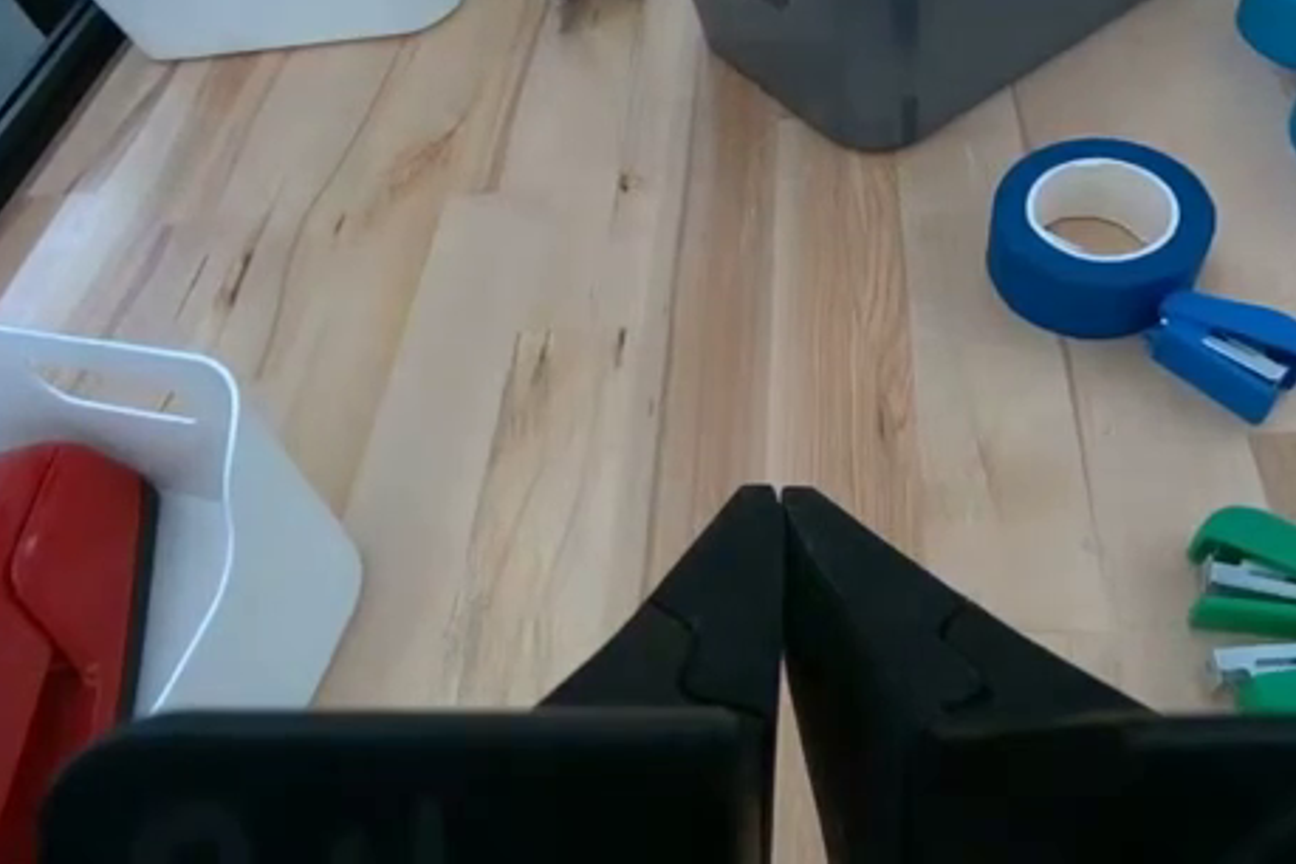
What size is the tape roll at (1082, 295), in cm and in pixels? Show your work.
Real size ≈ 5.9 cm
Edge pixels: (993, 212), (1201, 264)
Apparent size = √((1201 − 993)² + (264 − 212)²) = 214 px
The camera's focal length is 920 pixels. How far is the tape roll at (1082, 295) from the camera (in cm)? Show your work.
Distance = focal length × real size / apparent size = 920 × 5.9 / 214 = 25.4 cm
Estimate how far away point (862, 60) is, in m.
0.301
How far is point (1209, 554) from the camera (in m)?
0.221
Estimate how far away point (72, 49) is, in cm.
46.7
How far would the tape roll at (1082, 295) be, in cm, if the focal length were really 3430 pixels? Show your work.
Distance = focal length × real size / apparent size = 3430 × 5.9 / 214 = 94.6 cm
